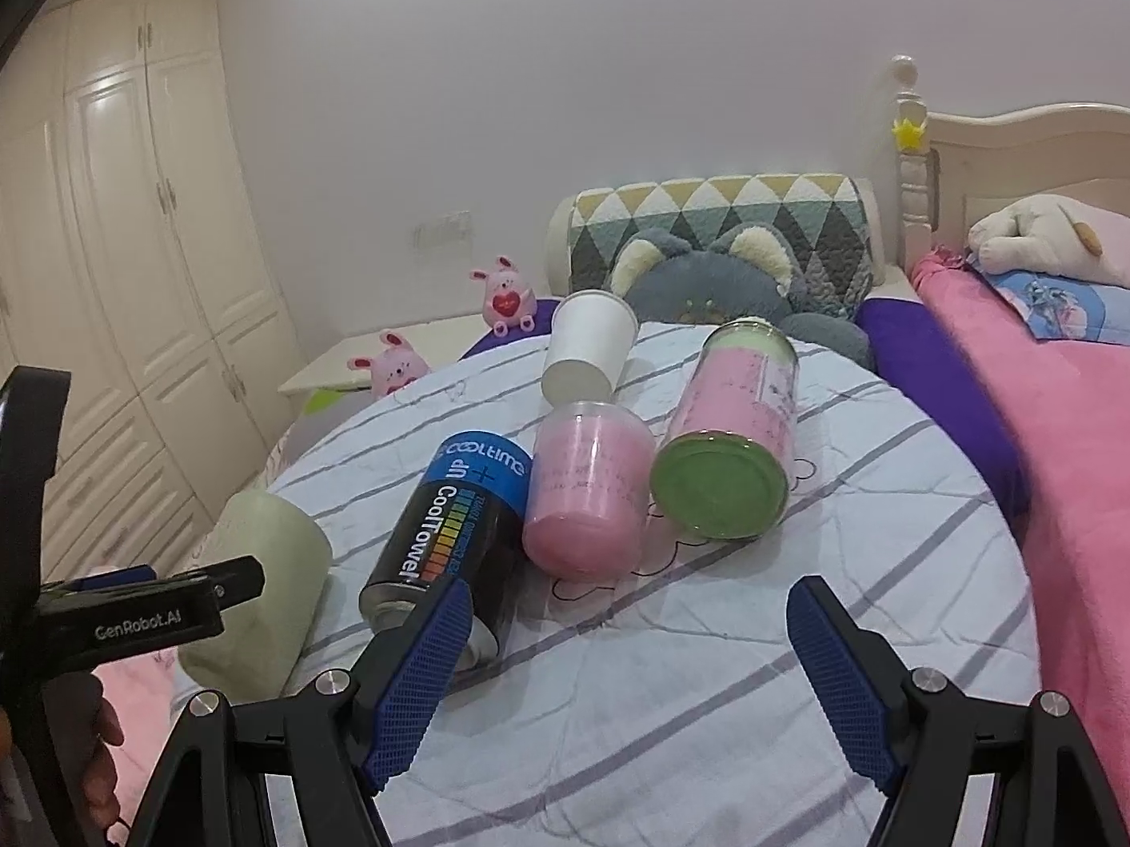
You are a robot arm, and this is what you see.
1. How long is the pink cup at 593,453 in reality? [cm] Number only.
8.7
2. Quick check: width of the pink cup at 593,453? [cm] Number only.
5.6
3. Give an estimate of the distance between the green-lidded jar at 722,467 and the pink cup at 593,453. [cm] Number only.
5.9
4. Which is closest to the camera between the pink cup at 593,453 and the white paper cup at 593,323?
pink cup
